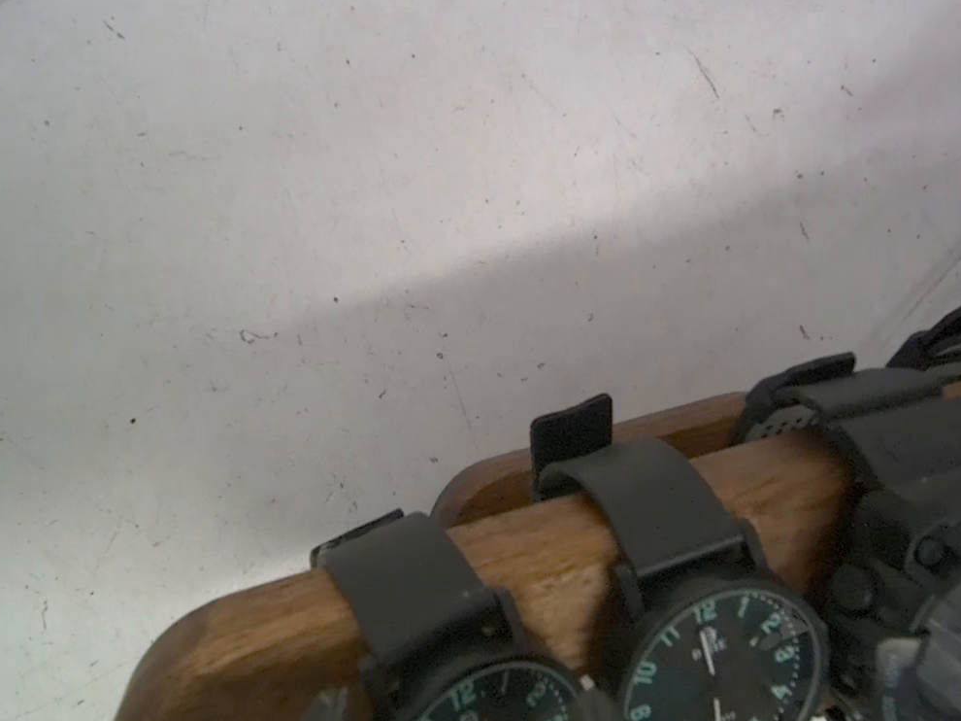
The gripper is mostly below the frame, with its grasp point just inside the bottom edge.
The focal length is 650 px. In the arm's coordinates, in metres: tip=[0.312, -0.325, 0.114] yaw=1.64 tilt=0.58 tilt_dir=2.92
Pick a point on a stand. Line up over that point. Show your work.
Stand: at (254, 653)
Going straight down, the gripper lands at: (444, 718)
Offset right in the picture: about -0.027 m
Offset up in the picture: about 0.008 m
Picture right, in the arm's axes = (cos(yaw), sin(yaw)) = (cos(1.64), sin(1.64)) = (-0.069, 0.998)
Picture up, in the arm's axes = (-sin(yaw), cos(yaw)) = (-0.998, -0.069)
Move = offset right * picture right + offset up * picture up = -0.027 * (-0.069, 0.998) + 0.008 * (-0.998, -0.069) = (-0.006, -0.027) m
Target = tip + move = (0.312, -0.325) + (-0.006, -0.027) = (0.306, -0.352) m
Distance to move = sqrt((-0.006)^2 + (-0.027)^2) = 0.028 m
Lined up before the move (within 0.02 m)? 0.028 >= 0.02, so no
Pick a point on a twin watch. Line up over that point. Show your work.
Twin watch: at (718, 693)
Going straight down, the gripper lands at: (444, 718)
Offset right in the picture: about 0.044 m
Offset up in the picture: about 0.000 m
Picture right, in the arm's axes = (cos(yaw), sin(yaw)) = (cos(1.64), sin(1.64)) = (-0.069, 0.998)
Picture up, in the arm's axes = (-sin(yaw), cos(yaw)) = (-0.998, -0.069)
Move = offset right * picture right + offset up * picture up = 0.044 * (-0.069, 0.998) + 0.000 * (-0.998, -0.069) = (-0.003, 0.044) m
Target = tip + move = (0.312, -0.325) + (-0.003, 0.044) = (0.309, -0.281) m
Distance to move = sqrt((-0.003)^2 + 0.044^2) = 0.044 m
Lined up before the move (within 0.02 m)? 0.044 >= 0.02, so no
